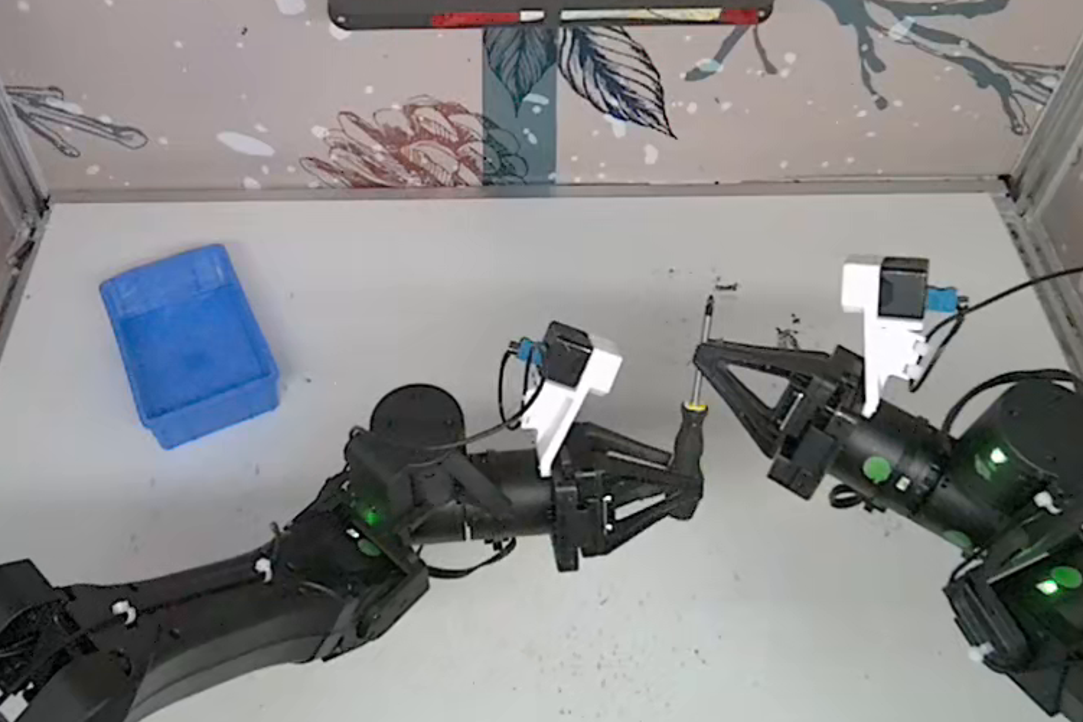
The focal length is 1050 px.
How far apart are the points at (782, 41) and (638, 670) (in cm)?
66.7
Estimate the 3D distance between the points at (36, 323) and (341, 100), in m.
0.412
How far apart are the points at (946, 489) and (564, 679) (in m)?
0.395
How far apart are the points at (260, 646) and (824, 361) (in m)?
0.373
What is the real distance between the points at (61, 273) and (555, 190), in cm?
57.9
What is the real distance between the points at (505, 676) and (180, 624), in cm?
44.0
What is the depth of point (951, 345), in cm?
58.8
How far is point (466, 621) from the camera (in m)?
0.904
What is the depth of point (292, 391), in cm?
106.9
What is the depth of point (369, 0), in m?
0.944
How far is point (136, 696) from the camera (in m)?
0.480
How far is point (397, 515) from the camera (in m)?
0.630
